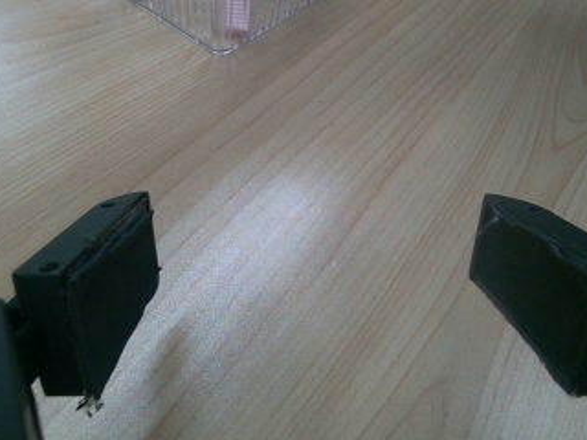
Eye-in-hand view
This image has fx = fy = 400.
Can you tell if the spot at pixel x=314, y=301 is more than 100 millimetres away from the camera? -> yes
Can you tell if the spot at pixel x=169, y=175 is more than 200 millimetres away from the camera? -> no
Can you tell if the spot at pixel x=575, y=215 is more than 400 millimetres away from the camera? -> no
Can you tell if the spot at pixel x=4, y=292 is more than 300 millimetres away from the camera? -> no
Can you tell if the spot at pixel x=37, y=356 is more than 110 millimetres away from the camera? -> no
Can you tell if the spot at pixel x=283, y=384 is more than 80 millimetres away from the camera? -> yes
